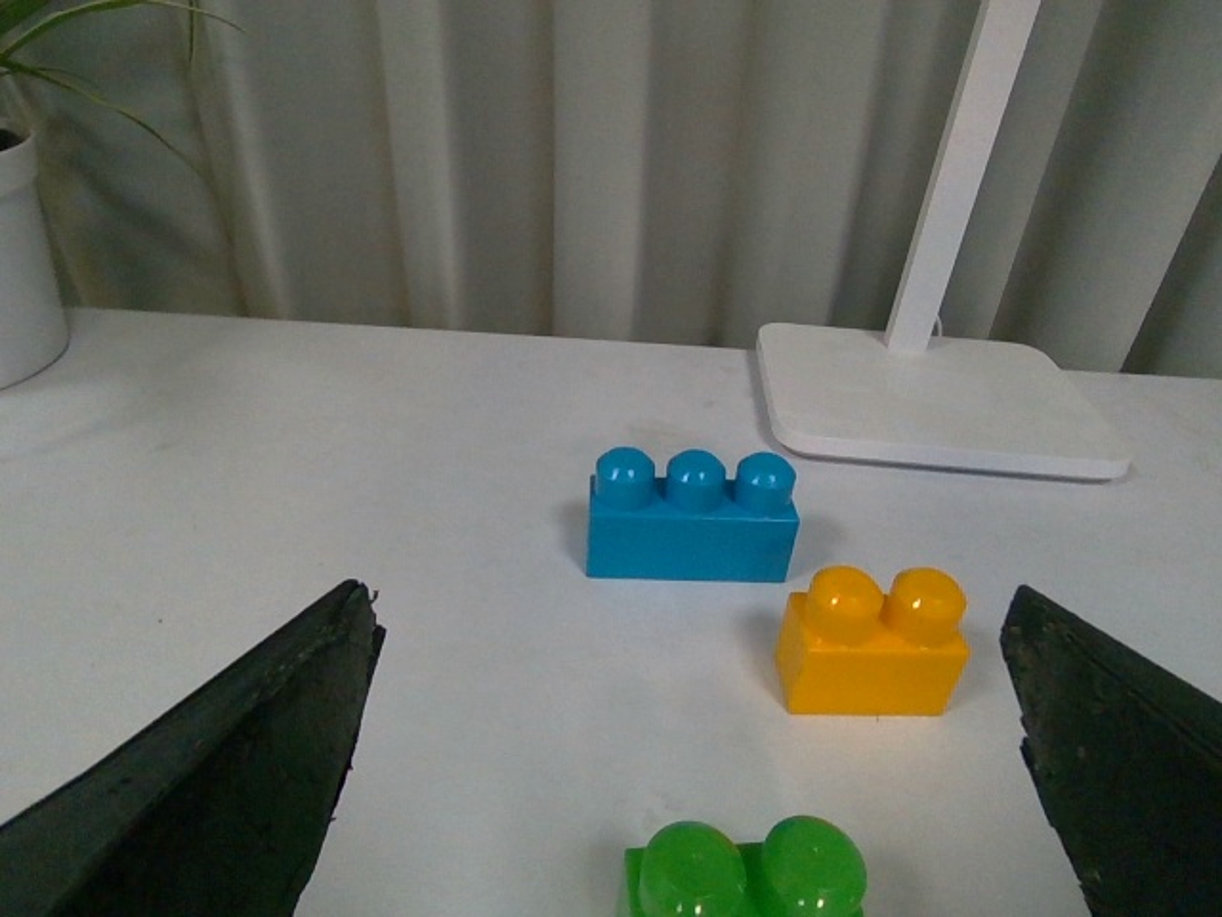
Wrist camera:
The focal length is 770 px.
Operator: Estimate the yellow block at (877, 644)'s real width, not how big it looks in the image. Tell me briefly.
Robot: Approximately 70 mm.
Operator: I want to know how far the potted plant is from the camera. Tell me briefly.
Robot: Roughly 468 mm from the viewpoint.
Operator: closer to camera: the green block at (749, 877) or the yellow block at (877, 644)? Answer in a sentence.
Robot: It looks like the green block is nearer.
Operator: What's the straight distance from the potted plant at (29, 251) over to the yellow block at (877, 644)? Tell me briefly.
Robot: Best guess: 535 mm.
